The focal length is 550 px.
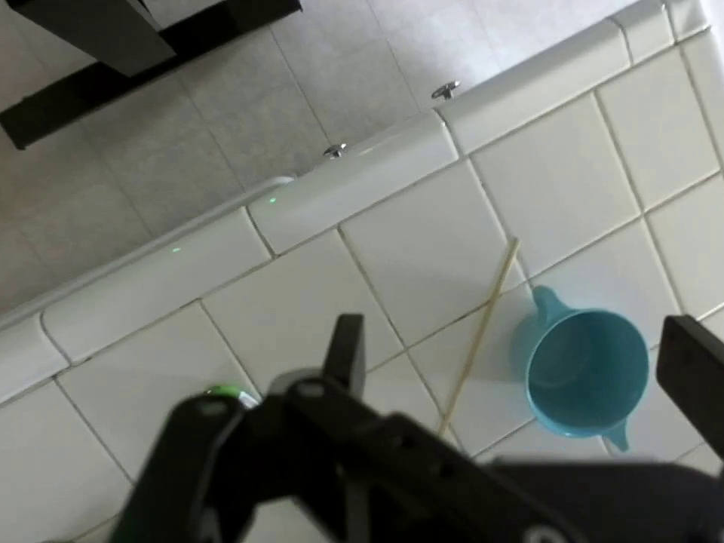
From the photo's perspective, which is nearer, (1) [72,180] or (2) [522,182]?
(2) [522,182]

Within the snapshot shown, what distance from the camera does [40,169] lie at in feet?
4.23

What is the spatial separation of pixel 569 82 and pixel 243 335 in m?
0.31

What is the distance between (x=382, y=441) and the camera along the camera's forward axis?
0.301 feet

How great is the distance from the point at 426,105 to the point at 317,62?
0.906 feet

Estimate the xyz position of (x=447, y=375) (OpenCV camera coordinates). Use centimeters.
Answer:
(7.0, 8.5, 44.4)

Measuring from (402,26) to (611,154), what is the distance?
3.339ft

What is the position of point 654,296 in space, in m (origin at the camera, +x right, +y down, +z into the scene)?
(0.252, 0.022, 0.457)

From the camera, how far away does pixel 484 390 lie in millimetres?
451

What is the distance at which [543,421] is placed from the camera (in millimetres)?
395

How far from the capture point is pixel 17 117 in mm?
1171

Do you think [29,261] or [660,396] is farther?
[29,261]

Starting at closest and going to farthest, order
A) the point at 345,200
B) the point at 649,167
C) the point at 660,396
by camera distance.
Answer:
the point at 345,200 → the point at 649,167 → the point at 660,396

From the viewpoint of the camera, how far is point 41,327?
1.318 feet

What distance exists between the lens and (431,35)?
52.24 inches

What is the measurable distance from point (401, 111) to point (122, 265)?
1.05 meters

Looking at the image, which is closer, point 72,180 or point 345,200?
point 345,200

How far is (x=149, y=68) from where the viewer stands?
1.13 meters

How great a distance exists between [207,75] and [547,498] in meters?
1.35

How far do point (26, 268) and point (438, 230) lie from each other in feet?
3.99

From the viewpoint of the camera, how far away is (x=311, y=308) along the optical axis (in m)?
0.42

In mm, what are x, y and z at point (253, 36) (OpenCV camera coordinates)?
(-244, -533, 1284)

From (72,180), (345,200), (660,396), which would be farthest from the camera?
(72,180)
